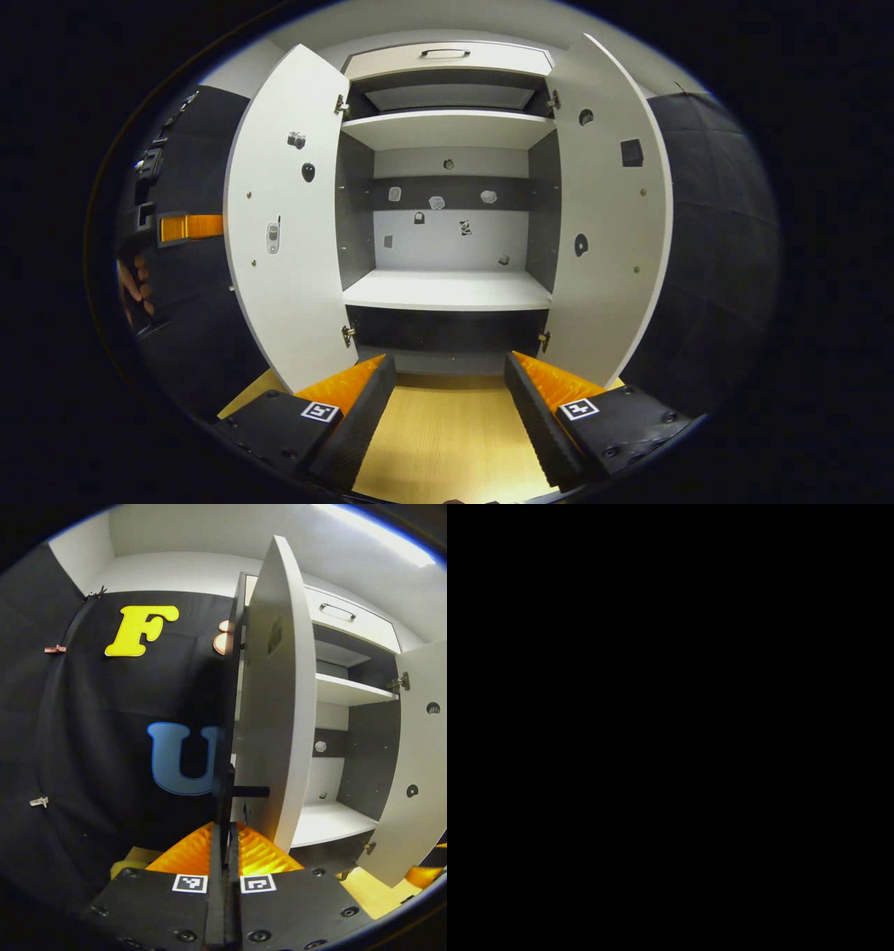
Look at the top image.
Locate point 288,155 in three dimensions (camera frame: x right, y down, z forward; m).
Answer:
(-0.254, -0.181, 0.250)

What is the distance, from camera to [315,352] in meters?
0.343

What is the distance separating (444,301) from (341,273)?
0.247 metres

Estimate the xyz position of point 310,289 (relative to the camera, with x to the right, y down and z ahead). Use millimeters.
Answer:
(-252, 66, 351)

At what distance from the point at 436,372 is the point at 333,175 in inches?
22.31

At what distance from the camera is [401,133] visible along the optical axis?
492 millimetres

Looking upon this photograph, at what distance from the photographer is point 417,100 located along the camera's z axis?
53.7 cm

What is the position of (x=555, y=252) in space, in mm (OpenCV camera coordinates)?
(236, -13, 453)

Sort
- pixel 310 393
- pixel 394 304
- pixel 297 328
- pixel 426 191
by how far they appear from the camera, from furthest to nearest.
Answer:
pixel 426 191 → pixel 394 304 → pixel 297 328 → pixel 310 393

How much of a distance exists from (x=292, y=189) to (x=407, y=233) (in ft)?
1.386

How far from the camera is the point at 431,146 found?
1.981ft

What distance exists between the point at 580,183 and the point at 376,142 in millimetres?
545

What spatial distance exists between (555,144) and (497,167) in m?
0.244

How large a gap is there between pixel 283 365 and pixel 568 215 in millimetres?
580

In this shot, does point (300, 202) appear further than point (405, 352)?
No

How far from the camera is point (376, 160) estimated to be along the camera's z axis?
631 millimetres

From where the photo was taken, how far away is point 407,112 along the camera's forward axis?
599 millimetres

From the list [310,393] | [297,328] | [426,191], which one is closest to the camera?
[310,393]

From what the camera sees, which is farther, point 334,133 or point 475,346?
point 475,346

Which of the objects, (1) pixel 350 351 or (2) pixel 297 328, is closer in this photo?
(2) pixel 297 328

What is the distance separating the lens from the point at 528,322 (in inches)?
22.03

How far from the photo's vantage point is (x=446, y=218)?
0.668m

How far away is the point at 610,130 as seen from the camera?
0.628ft
